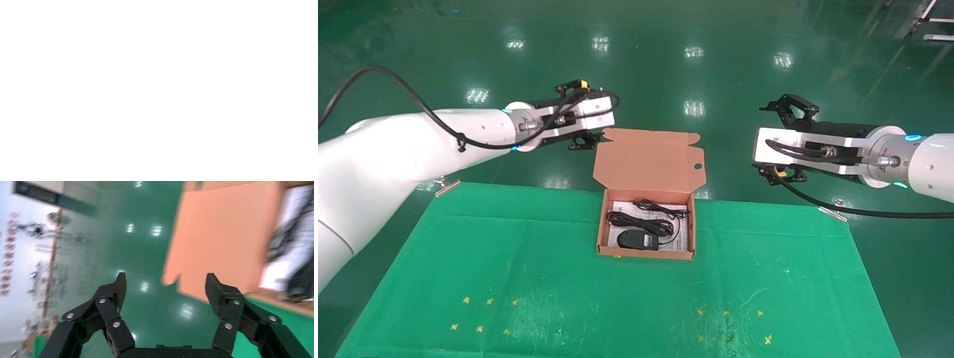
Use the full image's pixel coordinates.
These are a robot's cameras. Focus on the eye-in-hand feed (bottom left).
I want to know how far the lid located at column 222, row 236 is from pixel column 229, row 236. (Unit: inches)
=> 0.6 in
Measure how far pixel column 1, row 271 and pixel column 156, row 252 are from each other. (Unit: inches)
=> 200.8 in
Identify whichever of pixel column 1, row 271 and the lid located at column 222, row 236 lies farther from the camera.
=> pixel column 1, row 271
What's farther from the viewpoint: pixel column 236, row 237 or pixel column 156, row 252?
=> pixel column 156, row 252
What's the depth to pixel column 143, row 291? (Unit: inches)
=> 22.8 in
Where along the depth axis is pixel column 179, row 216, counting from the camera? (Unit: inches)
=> 18.0 in
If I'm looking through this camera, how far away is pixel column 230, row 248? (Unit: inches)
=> 13.4 in
